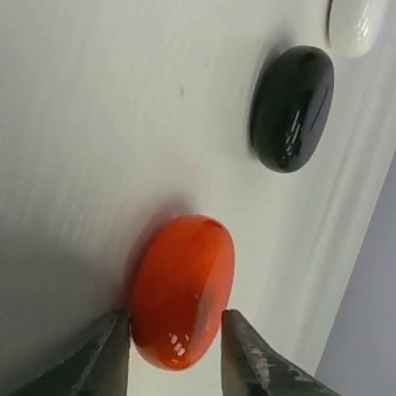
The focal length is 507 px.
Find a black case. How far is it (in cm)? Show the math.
Location: (291, 109)
Opposite edges: (275, 169), (305, 45)
Span in the image = √((305 − 275)² + (169 − 45)²) = 128 px
True span ≈ 4.7 cm
Depth = focal length × true span / span in the image = 507 × 4.7 / 128 = 18.6 cm
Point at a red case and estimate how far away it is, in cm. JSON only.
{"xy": [183, 291], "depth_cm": 14.2}
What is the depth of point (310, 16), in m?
0.213
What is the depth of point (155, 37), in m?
0.120
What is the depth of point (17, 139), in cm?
9.3
